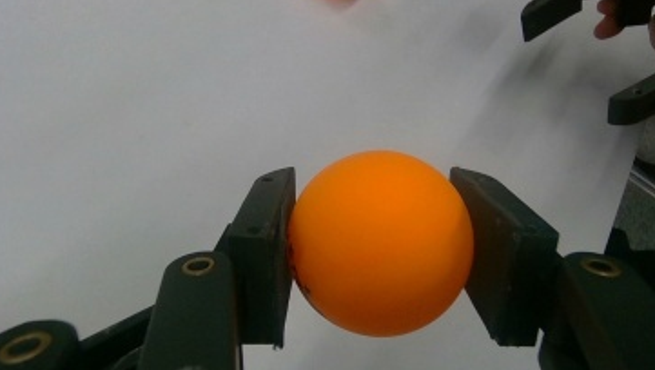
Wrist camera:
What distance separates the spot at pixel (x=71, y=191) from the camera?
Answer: about 19.8 centimetres
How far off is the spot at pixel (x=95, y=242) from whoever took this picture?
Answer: about 18.9 centimetres
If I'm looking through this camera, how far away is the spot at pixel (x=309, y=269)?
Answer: about 8.3 centimetres
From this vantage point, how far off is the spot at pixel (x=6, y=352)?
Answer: about 5.5 centimetres
